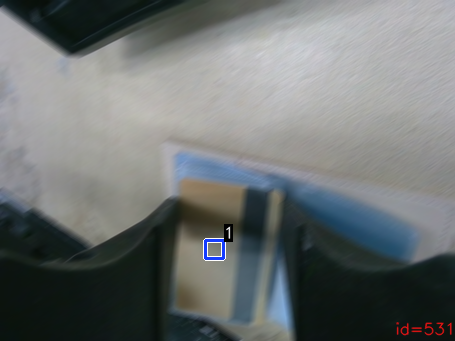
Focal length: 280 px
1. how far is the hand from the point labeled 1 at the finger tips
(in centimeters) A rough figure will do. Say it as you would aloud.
three centimetres
